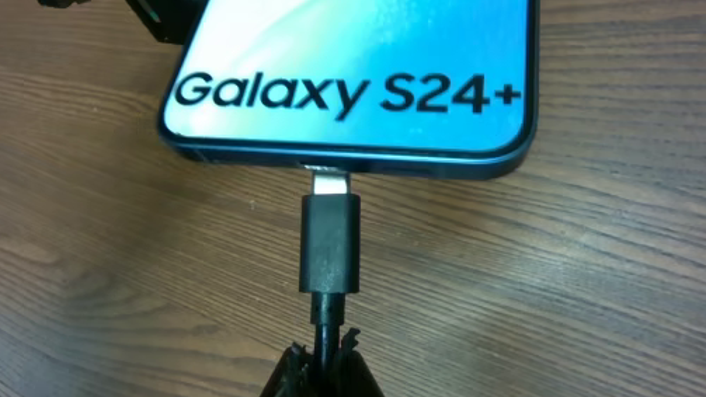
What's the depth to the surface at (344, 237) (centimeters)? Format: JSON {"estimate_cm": 9.0}
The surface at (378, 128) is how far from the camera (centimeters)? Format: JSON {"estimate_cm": 8.4}
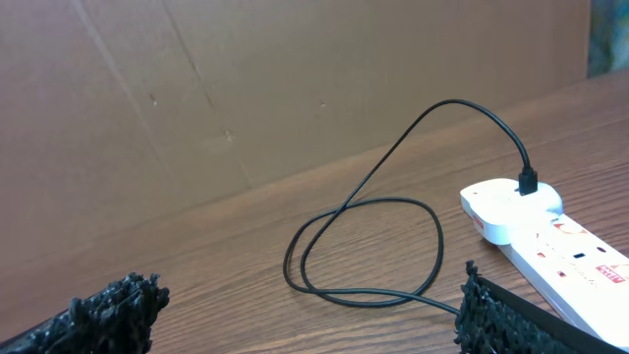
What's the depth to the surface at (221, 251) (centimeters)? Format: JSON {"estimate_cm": 48.5}
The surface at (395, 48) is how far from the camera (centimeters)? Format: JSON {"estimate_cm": 55.1}
